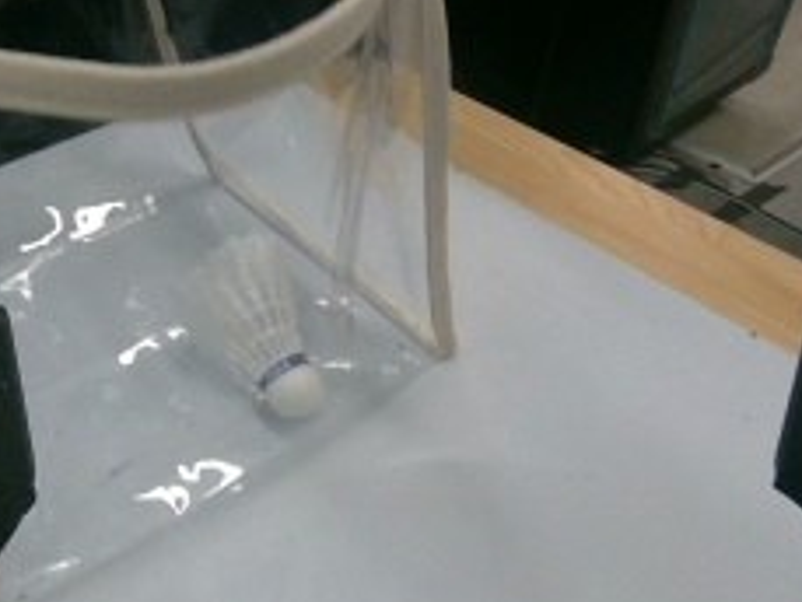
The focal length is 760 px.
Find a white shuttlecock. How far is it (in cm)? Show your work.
Location: (239, 285)
Opposite edges: (209, 345), (296, 318)
Apparent size = sqrt((296 - 209)^2 + (345 - 318)^2) = 91 px
Physical size ≈ 4.5 cm
Depth = focal length * physical size / apparent size = 760 * 4.5 / 91 = 37.6 cm
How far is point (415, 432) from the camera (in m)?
0.34
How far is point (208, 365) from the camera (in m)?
0.37
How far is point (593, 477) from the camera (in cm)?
32.2
